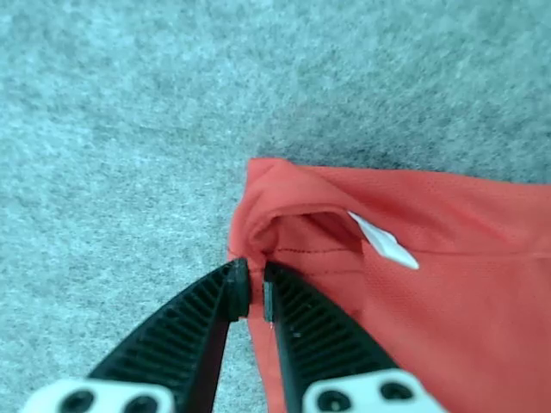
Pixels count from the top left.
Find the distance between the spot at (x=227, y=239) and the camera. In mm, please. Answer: Depth: 142 mm.
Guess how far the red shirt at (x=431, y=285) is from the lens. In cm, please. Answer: Roughly 14 cm.
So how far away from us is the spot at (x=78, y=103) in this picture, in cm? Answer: Close to 12 cm.
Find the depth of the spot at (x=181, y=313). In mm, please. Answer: It's roughly 101 mm from the lens.
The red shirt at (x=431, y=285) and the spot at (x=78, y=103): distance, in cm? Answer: Somewhere around 13 cm.
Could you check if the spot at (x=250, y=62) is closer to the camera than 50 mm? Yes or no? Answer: No
